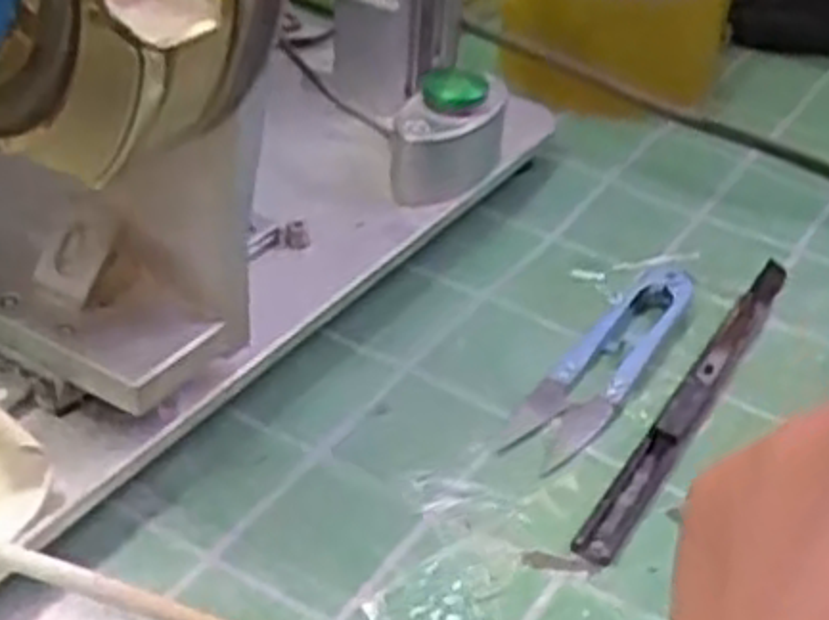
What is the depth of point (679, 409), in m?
0.371
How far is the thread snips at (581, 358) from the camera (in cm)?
38.6
